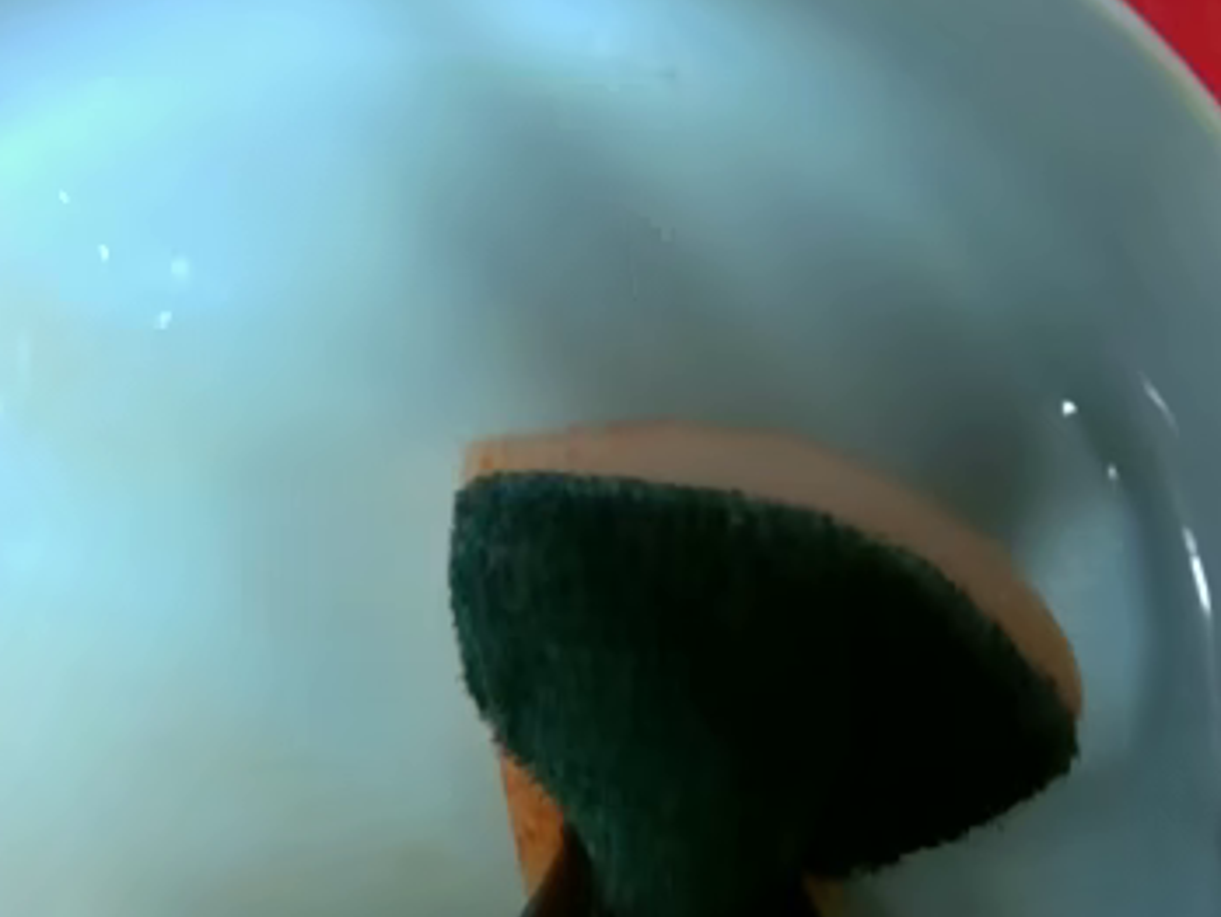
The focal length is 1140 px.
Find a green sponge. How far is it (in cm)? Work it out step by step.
Location: (771, 712)
Edge pixels: (530, 771), (899, 549)
Size in the image = √((899 − 530)² + (771 − 549)²) = 431 px
Actual size ≈ 2.9 cm
Depth = focal length × actual size / size in the image = 1140 × 2.9 / 431 = 7.7 cm
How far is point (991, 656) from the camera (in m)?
0.079
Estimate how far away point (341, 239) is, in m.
0.090
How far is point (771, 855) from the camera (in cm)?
7.6
